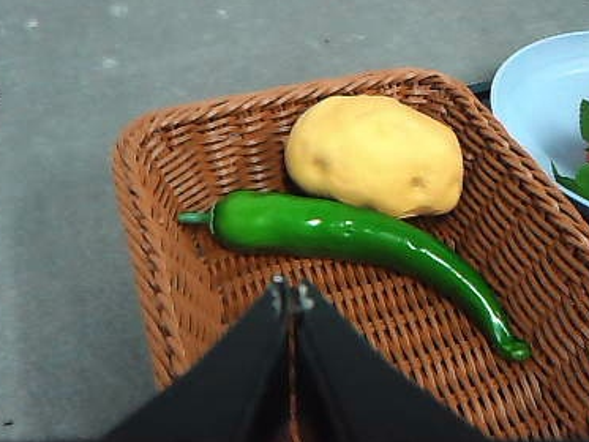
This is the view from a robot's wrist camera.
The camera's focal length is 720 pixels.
- How far back from the lens is the spot at <92, 267>? Answer in centimeters.
- Around 38.1 cm.
- Distance of the spot at <580, 351> from the lens? Answer in centimeters.
- About 31.1 cm from the camera.
- Give the range difference of the spot at <93, 101> relative to the spot at <318, 272>. Answer in centimeters.
- The spot at <93, 101> is farther by 11.3 cm.
- How far is the spot at <345, 228> from where the picture was taken? Answer in centimeters.
- About 35.0 cm.
- At what distance from the camera does the spot at <395, 247> appear? Answer in centimeters.
- I'd estimate 34.7 cm.
- depth of the spot at <491, 362>
Answer in centimeters.
- Roughly 33.4 cm from the viewpoint.
